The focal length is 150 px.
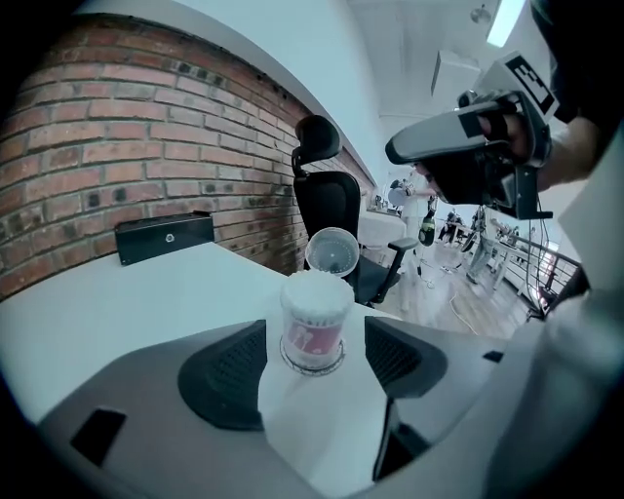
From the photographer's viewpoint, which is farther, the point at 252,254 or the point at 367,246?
the point at 367,246

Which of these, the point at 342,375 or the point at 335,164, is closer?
the point at 342,375

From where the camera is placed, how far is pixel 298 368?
4.29 inches

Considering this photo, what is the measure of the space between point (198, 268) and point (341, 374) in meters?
0.28

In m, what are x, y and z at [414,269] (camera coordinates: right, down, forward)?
(1.580, 0.325, 2.044)

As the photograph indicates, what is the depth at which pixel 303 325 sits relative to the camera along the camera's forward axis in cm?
9.6

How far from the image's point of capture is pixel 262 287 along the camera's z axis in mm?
219

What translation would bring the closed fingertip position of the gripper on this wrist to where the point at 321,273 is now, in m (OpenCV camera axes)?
(-0.001, -0.030, 0.026)

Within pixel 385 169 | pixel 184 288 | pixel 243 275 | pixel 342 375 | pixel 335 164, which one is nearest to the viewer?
pixel 342 375

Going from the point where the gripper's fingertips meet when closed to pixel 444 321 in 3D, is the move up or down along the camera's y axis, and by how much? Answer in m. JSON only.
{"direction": "down", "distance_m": 0.618}

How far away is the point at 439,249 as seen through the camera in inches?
128.85

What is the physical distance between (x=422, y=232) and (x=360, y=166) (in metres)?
1.28

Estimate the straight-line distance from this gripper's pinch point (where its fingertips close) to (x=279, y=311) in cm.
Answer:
9.1

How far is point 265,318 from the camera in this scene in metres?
0.17

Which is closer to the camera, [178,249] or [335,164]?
[178,249]

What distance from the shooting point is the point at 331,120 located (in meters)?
0.79

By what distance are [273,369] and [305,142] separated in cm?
66.5

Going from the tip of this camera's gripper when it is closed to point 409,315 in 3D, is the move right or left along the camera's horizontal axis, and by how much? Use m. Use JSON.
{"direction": "right", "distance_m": 0.853}

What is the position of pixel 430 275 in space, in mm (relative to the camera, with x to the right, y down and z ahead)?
(1755, 401, 1873)

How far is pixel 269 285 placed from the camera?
227 mm

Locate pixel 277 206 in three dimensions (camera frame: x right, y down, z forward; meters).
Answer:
(-0.200, -0.233, 0.769)

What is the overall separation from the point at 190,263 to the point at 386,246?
149.6 cm

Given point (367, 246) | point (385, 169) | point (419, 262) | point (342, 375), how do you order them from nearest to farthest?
point (342, 375)
point (367, 246)
point (419, 262)
point (385, 169)

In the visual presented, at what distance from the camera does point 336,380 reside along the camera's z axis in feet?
0.34

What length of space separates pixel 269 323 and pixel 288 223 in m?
0.78

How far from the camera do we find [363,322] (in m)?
0.17

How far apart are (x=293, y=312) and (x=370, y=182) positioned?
366.3cm
